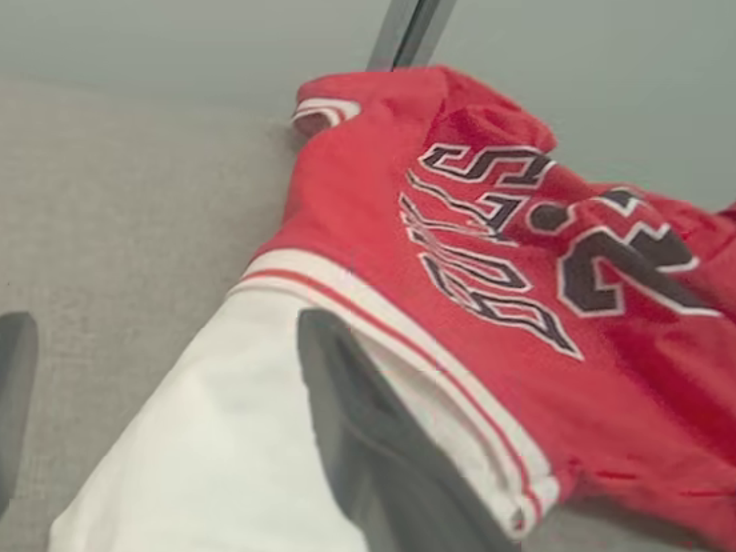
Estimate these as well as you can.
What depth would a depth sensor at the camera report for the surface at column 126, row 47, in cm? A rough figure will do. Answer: 62
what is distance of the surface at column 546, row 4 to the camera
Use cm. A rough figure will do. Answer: 77
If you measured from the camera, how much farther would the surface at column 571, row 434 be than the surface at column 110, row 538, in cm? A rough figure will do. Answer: 8
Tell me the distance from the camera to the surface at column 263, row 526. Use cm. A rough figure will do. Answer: 15
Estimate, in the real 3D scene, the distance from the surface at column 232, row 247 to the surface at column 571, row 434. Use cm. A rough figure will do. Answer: 14
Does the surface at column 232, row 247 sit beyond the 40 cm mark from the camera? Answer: No
